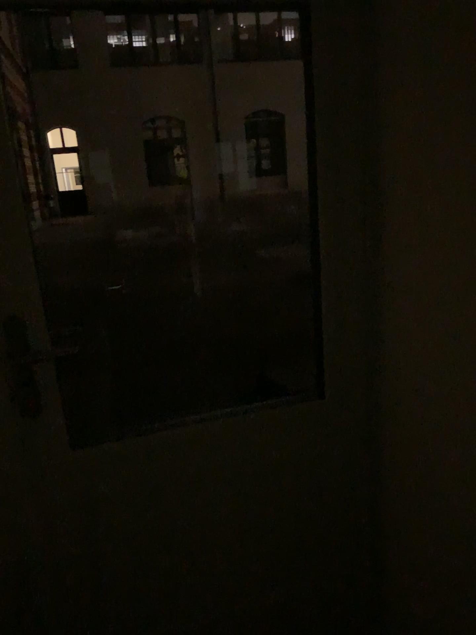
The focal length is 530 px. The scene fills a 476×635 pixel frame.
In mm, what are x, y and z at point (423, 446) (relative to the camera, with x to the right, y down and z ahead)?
(432, 314, 1215)

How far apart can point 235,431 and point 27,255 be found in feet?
2.04

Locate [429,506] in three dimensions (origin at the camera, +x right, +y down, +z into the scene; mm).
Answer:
(449, 457, 1229)

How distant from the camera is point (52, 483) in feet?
3.88

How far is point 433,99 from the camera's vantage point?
101 centimetres

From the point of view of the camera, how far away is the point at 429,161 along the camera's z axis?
41.1 inches

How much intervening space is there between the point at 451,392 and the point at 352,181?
1.64 ft

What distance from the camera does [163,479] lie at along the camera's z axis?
127cm

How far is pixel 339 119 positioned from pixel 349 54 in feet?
0.47

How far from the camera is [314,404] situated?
1324 millimetres

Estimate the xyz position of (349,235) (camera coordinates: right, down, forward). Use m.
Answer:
(0.25, -0.17, 1.19)

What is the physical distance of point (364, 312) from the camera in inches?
51.3

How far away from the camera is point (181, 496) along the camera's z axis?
4.24 ft

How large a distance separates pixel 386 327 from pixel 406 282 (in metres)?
0.16

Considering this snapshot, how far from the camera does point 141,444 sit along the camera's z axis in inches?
48.1

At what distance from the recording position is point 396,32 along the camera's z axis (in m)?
1.10
